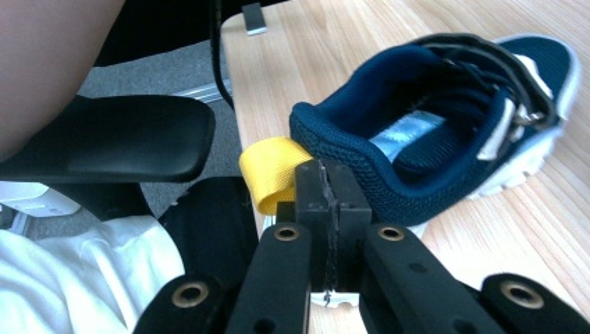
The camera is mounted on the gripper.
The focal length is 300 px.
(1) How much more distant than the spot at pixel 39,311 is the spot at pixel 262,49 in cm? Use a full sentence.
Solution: The spot at pixel 262,49 is farther from the camera than the spot at pixel 39,311 by 8.4 cm.
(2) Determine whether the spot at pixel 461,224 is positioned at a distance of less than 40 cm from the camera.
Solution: Yes.
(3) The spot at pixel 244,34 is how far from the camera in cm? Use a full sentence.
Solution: The spot at pixel 244,34 has a depth from the camera of 30.7 cm.
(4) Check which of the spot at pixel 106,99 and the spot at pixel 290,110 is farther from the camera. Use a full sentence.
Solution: Between the spot at pixel 106,99 and the spot at pixel 290,110, the object deeper in the scene is the spot at pixel 106,99.
